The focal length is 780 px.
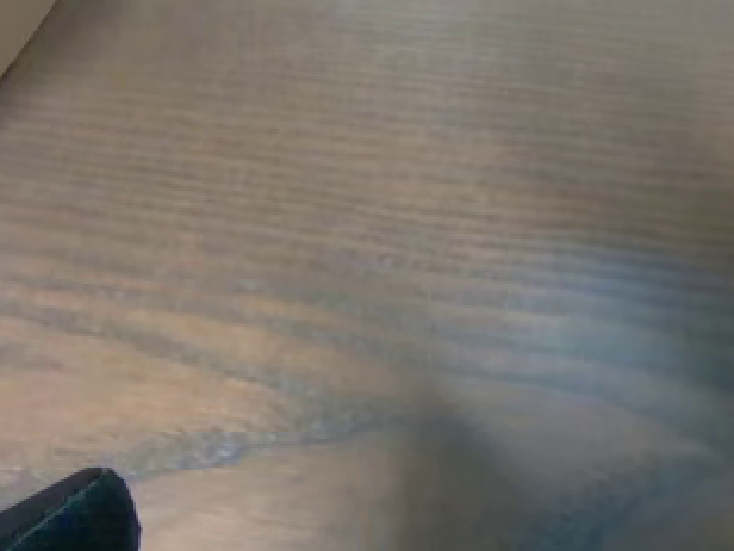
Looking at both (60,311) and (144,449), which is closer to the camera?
(144,449)

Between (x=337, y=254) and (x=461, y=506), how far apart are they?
0.076 meters

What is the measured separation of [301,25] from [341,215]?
77 mm

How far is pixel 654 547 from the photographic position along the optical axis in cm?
17.1

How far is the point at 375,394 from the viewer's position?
0.649 ft

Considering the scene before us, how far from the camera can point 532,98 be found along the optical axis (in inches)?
9.24

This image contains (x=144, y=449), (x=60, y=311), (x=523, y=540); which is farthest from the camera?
(x=60, y=311)

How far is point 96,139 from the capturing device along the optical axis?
0.816 feet

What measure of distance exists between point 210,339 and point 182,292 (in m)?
0.017

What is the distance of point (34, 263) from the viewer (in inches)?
9.05

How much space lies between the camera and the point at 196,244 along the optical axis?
22.6 centimetres

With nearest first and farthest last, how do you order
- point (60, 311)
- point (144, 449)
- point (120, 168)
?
point (144, 449) < point (60, 311) < point (120, 168)

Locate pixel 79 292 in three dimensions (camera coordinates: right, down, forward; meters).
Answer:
(-0.075, 0.004, 0.224)

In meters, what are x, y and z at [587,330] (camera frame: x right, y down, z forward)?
(0.058, 0.014, 0.197)

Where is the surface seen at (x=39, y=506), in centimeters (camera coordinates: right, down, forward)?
(-3.3, 2.4, 8.8)

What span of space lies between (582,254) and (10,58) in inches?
7.53

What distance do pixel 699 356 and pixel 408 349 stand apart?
75 mm

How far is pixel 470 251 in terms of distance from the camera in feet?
0.698

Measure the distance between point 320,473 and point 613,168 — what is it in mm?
118

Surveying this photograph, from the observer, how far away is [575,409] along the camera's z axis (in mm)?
188

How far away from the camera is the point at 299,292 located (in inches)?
8.44

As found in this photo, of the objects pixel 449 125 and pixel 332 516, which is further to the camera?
pixel 449 125

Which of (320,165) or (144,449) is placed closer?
(144,449)
